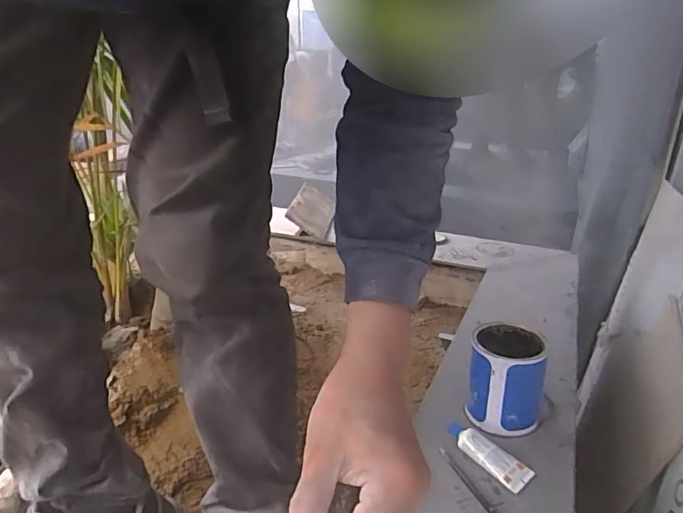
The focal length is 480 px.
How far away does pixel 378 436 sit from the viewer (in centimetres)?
28.4

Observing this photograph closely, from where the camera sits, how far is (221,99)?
1.281 feet

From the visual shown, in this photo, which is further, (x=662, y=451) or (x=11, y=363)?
(x=662, y=451)

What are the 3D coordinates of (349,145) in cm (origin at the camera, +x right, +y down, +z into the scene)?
(0.7, -8.8, 38.3)

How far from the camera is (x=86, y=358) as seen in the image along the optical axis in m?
0.505

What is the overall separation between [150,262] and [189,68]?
0.533 ft

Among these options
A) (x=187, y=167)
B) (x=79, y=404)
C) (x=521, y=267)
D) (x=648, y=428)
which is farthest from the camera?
(x=521, y=267)

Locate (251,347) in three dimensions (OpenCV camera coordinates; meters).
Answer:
(-0.084, 0.086, 0.462)

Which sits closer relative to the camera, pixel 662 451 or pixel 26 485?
pixel 26 485

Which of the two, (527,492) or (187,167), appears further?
(527,492)

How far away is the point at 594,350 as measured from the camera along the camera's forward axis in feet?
4.773

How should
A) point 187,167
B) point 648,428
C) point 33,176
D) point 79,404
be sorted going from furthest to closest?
1. point 648,428
2. point 79,404
3. point 33,176
4. point 187,167

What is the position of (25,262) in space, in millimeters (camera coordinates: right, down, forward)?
(-271, 5, 433)

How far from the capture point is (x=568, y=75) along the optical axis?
2005 millimetres

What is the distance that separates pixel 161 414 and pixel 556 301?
31.49 inches

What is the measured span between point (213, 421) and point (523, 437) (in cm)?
41.4

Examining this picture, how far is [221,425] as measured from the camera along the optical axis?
457 millimetres

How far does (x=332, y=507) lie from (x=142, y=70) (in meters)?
0.376

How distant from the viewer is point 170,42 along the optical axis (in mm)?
408

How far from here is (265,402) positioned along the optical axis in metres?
0.468

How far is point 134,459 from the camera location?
1.888 ft

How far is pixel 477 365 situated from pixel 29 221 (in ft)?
1.723

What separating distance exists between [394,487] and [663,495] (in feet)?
2.353
